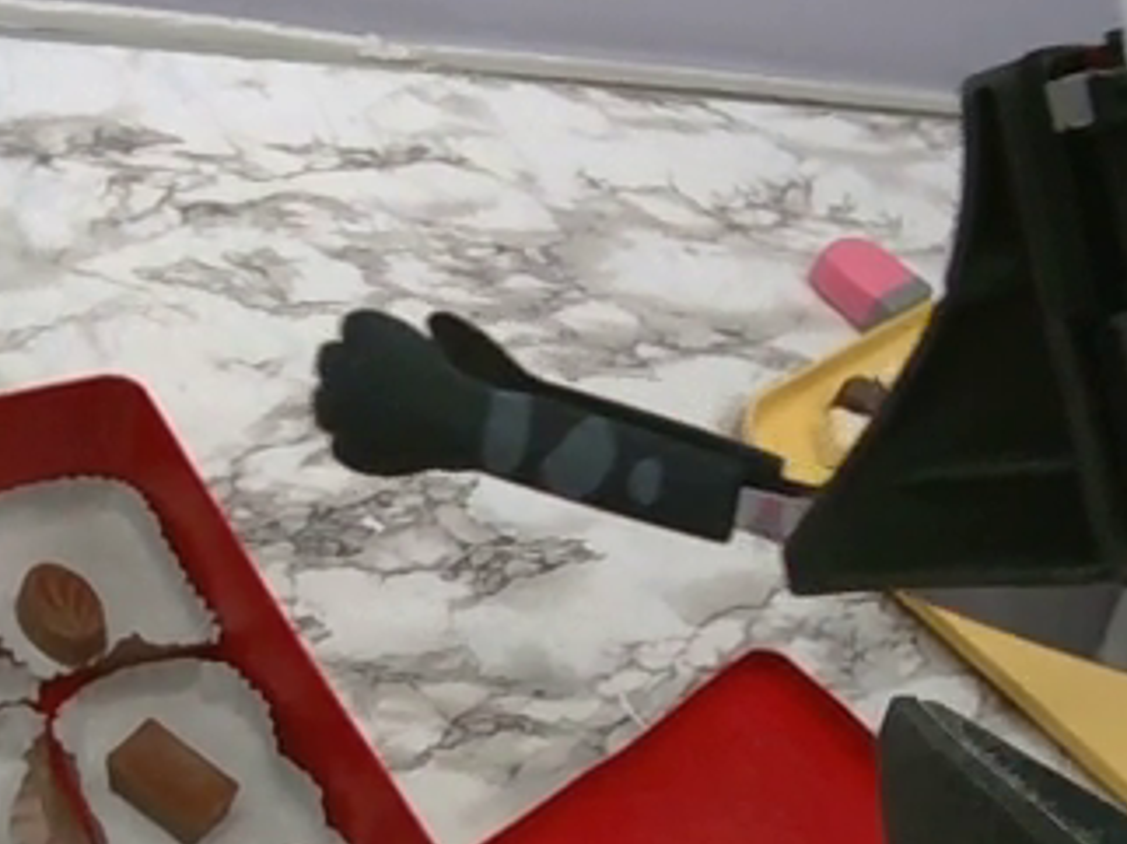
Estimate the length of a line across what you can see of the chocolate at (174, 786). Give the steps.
Actual size ≈ 3.9 cm
Edge pixels: (119, 743), (221, 822)
Apparent size = sqrt((221 - 119)^2 + (822 - 743)^2) = 129 px
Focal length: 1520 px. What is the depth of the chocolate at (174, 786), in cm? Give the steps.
Distance from the camera = focal length * actual size / apparent size = 1520 * 3.9 / 129 = 46.0 cm
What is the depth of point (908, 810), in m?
0.140
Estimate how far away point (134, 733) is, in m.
0.462
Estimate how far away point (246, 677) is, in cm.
47.4
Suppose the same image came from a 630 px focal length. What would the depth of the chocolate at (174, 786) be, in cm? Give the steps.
Distance from the camera = focal length * actual size / apparent size = 630 * 3.9 / 129 = 19.0 cm
